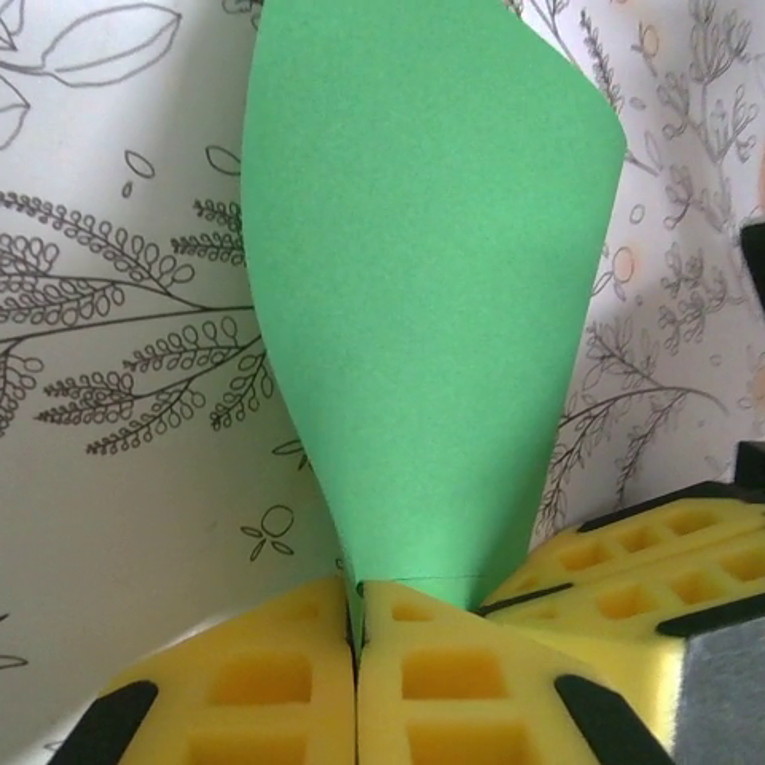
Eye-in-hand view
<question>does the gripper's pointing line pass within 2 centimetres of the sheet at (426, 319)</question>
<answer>No.</answer>
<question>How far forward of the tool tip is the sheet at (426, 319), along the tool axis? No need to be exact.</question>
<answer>Something like 4 centimetres.</answer>
